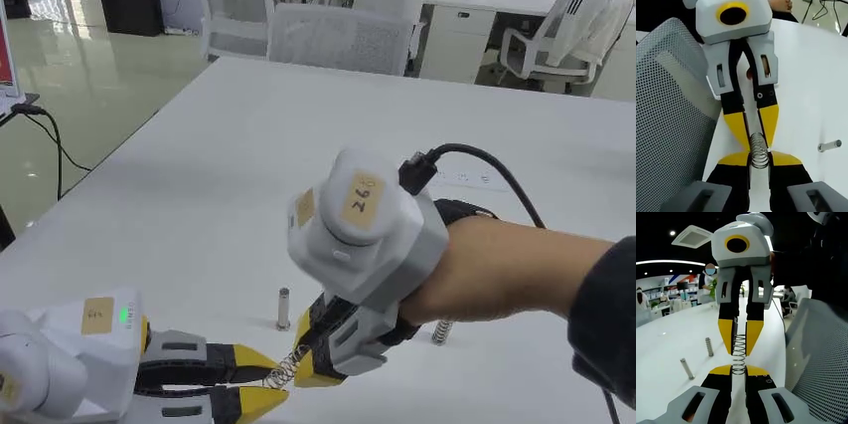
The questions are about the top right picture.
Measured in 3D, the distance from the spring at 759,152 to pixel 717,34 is 120 mm.
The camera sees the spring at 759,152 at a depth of 122 mm.
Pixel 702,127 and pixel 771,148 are 133 mm apart.
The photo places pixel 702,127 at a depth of 245 mm.
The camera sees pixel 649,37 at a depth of 124 mm.
